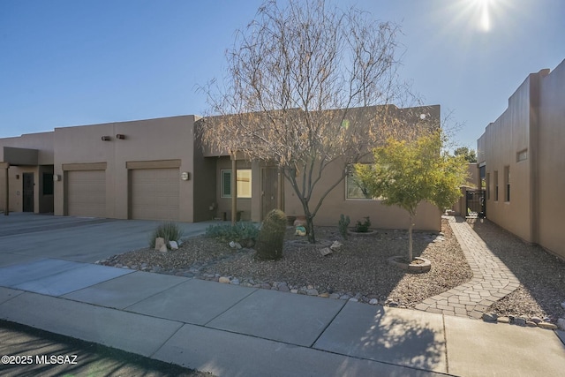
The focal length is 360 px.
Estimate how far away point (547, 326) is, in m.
4.348
